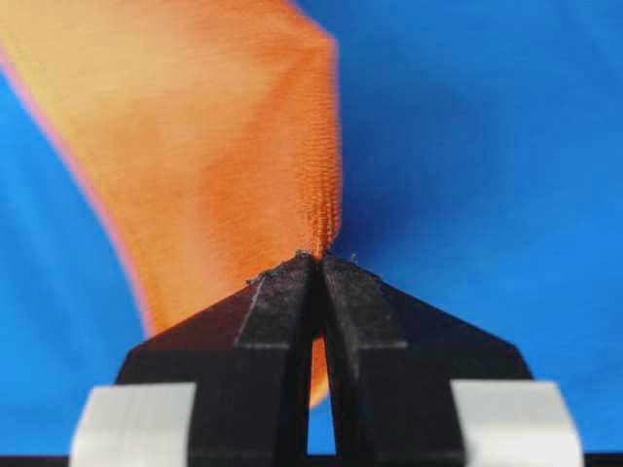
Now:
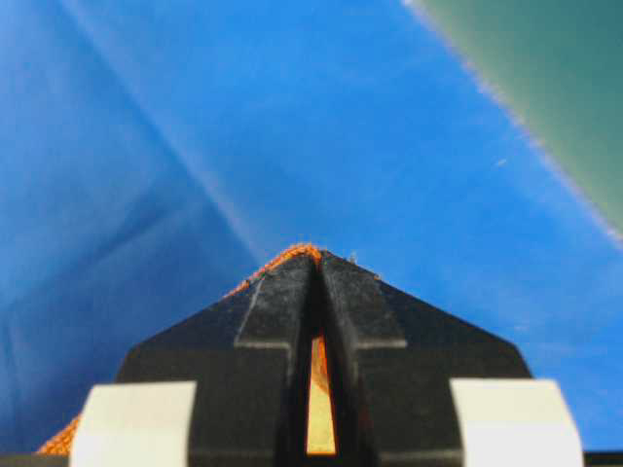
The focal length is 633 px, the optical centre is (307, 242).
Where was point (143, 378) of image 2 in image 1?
on the gripper
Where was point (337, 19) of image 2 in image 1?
out of view
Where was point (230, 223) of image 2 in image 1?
out of view
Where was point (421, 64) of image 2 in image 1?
out of view
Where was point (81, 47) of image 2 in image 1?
out of view
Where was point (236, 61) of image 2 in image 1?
out of view
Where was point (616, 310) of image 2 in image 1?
out of view
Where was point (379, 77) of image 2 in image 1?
out of view
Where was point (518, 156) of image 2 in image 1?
out of view
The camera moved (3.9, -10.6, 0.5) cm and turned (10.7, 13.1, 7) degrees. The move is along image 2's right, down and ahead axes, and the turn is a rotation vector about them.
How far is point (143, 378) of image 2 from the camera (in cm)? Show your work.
In image 1: it moves with the camera, so can't triangulate
Depth by eye ≈ 7.7 cm
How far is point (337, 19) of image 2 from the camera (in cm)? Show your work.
In image 1: out of view, so can't triangulate
Depth by eye ≈ 36.9 cm
